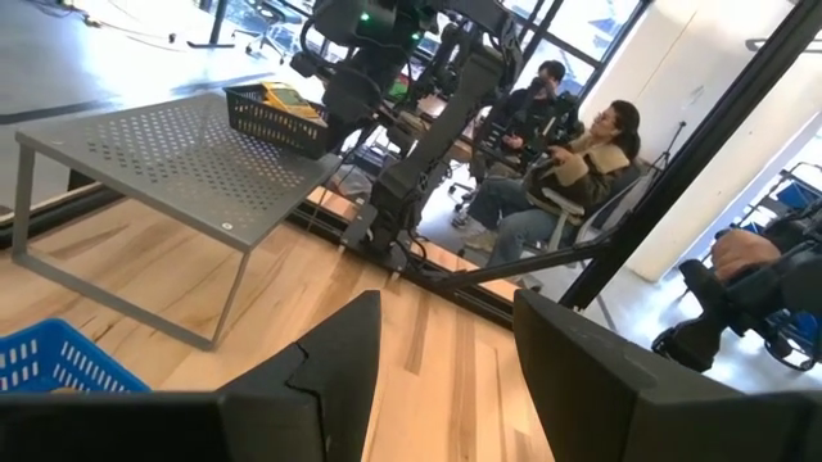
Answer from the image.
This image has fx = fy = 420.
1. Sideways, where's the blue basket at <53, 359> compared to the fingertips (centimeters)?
left 31.9
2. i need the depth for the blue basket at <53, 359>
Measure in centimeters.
35.1
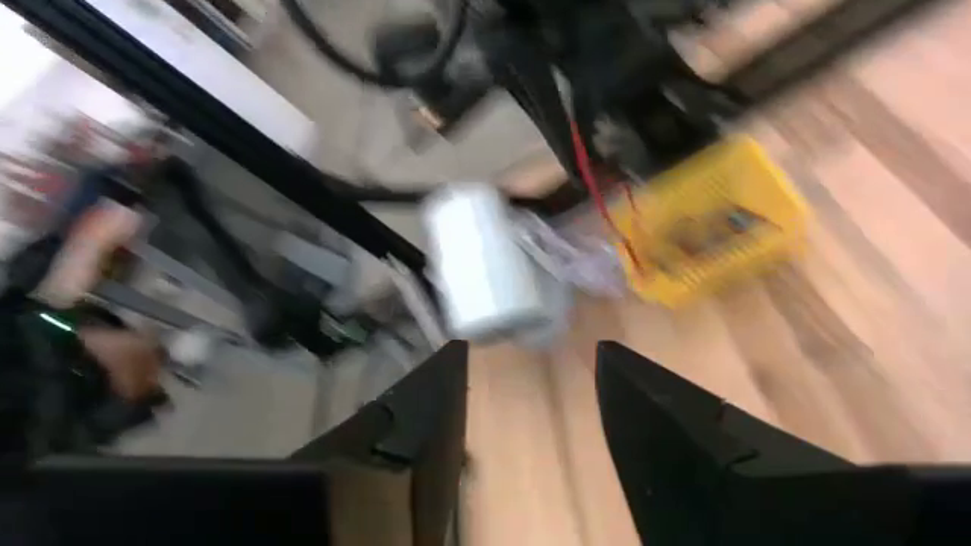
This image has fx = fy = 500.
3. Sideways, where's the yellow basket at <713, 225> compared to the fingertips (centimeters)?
right 21.9
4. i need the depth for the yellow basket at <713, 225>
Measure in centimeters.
49.6
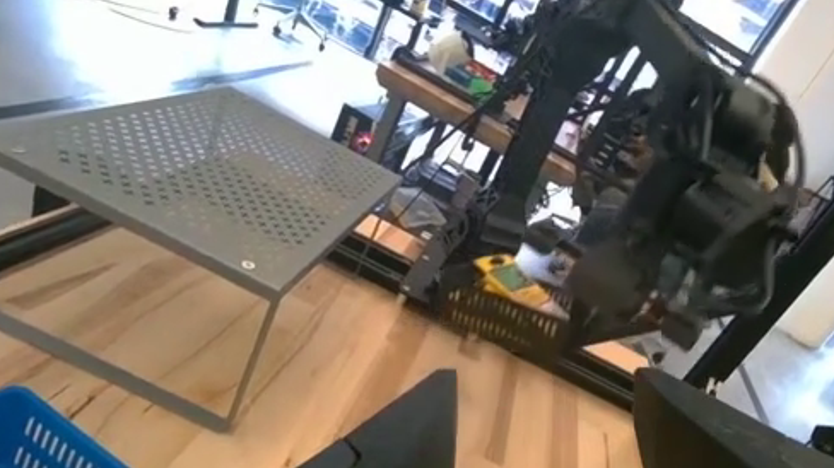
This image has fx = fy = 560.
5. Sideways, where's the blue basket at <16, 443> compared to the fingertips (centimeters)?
left 32.1
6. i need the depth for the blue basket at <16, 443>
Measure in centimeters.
35.0
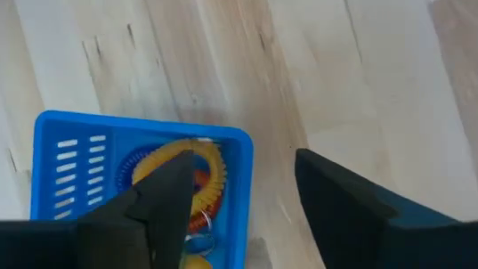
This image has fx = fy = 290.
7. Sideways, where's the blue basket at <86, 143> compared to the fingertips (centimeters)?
left 9.6
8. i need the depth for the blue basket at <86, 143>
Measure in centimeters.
18.1
